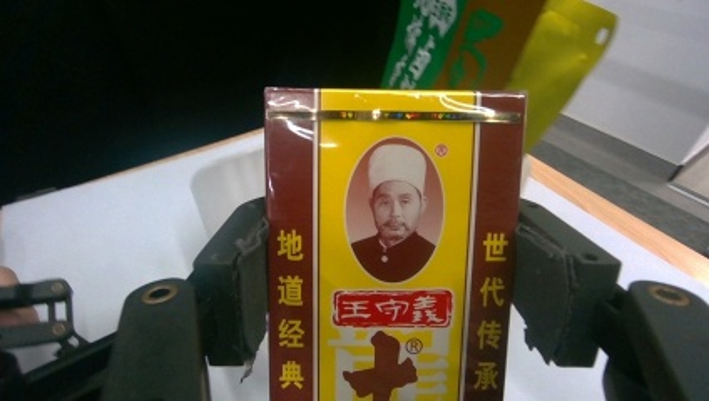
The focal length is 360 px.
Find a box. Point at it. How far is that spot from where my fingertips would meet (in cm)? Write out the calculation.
Where the fingertips would meet: at (382, 228), depth ~ 11.2 cm
Box: at (395, 162), depth ~ 8.3 cm
Ahead = object depth - fingertip depth = 8.3 - 11.2 = -2.9 cm
Right of the fingertips ~ 0.1 cm
Down from the fingertips ~ -1.7 cm
Total distance = sqrt(ahead**2 + right**2 + down**2) = sqrt((-2.9)**2 + 0.1**2 + (-1.7)**2) = 3.4 cm
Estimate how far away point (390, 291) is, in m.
0.086
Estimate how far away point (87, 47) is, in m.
0.945
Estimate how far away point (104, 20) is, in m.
0.934
